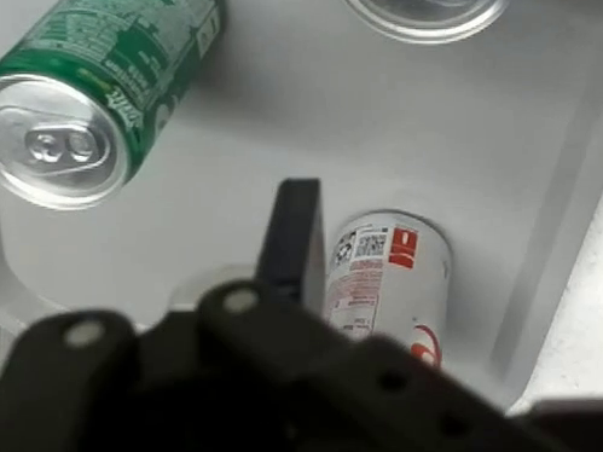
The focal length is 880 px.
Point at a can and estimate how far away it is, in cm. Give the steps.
Position in the image: (82, 87)
Edges: (43, 16), (160, 132)
Apparent size = √((160 - 43)² + (132 - 16)²) = 165 px
Physical size ≈ 5.4 cm
Depth = focal length × physical size / apparent size = 880 × 5.4 / 165 = 28.8 cm
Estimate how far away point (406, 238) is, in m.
0.399
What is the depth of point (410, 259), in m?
0.390
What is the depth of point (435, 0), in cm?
23.6
